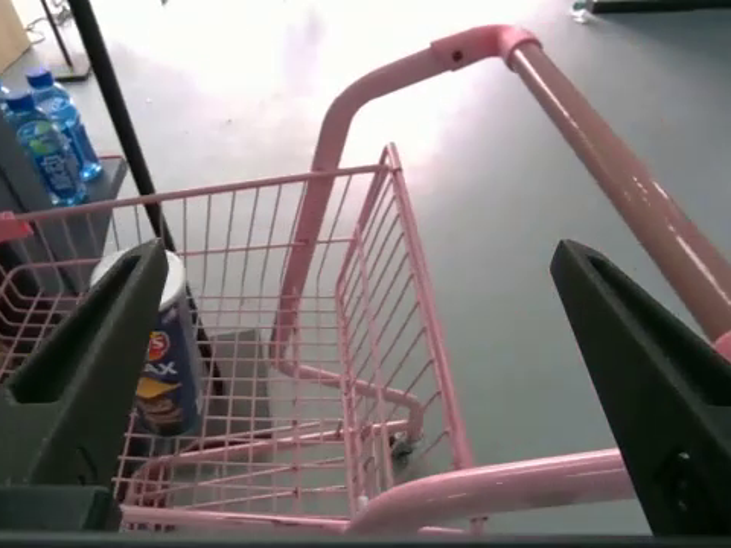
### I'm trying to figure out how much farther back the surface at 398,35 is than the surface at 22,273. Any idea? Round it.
206 centimetres

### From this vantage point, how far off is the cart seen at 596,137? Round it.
31 centimetres

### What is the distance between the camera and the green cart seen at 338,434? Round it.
not found

